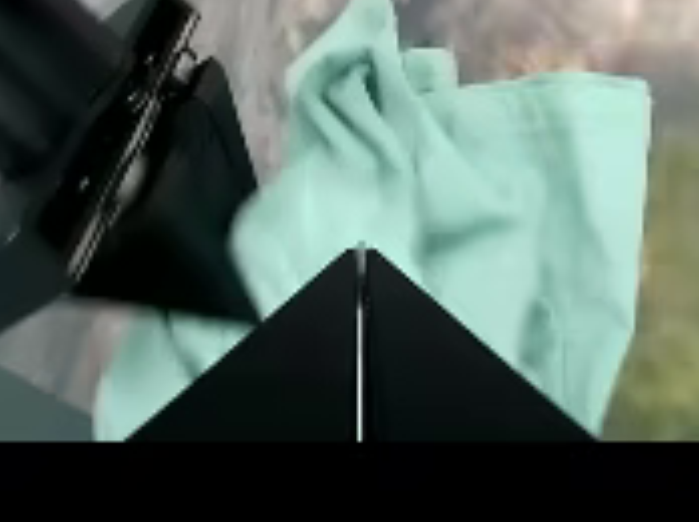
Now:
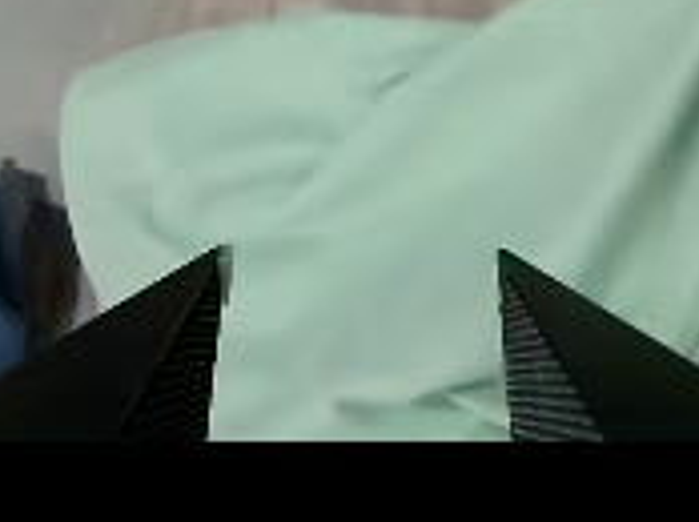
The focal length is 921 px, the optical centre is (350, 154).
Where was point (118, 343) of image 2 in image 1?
on the gripper
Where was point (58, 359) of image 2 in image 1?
on the gripper
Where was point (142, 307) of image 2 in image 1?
on the gripper
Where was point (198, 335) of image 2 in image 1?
on the gripper
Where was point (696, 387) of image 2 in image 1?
on the gripper
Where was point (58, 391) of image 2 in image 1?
on the gripper
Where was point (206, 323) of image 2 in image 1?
on the gripper
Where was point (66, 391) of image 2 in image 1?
on the gripper
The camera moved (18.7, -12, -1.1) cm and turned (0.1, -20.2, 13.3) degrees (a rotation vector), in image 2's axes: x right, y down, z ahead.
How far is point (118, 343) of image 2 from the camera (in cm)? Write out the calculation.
Match in image 1: it moves with the camera, so can't triangulate
Estimated depth ≈ 14.7 cm
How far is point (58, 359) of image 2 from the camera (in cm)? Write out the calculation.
Match in image 1: it moves with the camera, so can't triangulate
Estimated depth ≈ 14.1 cm
